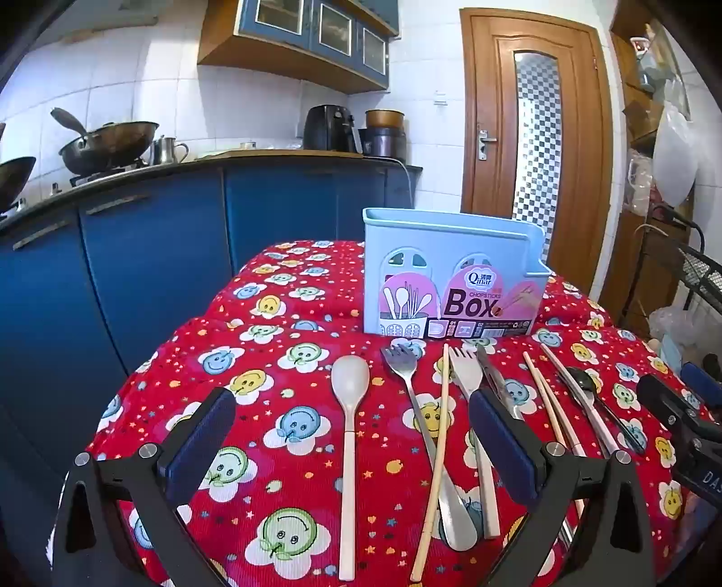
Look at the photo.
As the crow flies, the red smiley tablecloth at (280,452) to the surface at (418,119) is 176.3 cm.
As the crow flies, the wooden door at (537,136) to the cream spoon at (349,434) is 164.6 cm.
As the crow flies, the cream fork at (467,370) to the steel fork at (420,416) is 5.7 cm.
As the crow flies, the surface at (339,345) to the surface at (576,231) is 154.9 cm.
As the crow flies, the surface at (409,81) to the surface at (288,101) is 75.2 cm.
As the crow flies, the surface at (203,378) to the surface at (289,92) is 154.6 cm.
